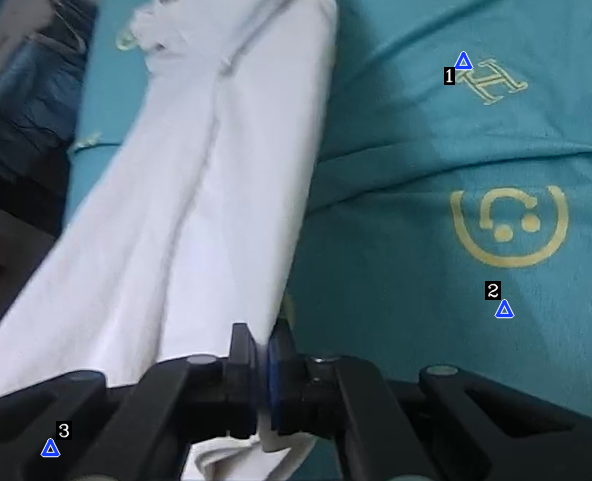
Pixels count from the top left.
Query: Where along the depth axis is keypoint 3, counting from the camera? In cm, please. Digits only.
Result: 6.6
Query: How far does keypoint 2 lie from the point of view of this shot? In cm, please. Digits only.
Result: 31.0
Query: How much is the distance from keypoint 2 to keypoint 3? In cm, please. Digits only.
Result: 29.2
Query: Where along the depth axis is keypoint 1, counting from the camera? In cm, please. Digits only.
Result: 40.9
